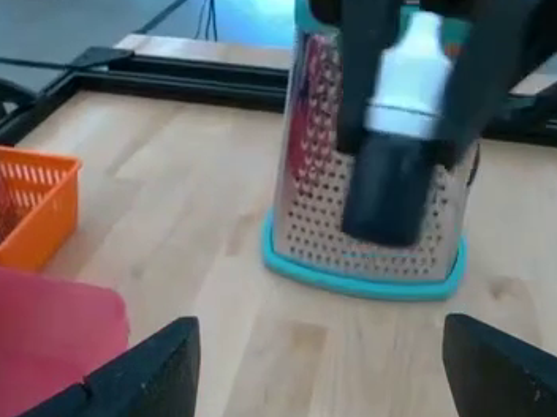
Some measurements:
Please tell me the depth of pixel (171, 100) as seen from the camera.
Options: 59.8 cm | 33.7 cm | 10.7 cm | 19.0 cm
59.8 cm
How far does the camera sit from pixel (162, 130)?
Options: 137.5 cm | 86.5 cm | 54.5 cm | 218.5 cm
54.5 cm
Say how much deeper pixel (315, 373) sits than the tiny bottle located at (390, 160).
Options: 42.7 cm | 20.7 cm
20.7 cm
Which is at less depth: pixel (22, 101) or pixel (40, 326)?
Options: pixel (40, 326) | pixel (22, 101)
pixel (40, 326)
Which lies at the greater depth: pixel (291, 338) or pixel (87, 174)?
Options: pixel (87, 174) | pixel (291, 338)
pixel (87, 174)
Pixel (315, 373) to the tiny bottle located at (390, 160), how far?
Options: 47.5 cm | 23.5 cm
23.5 cm
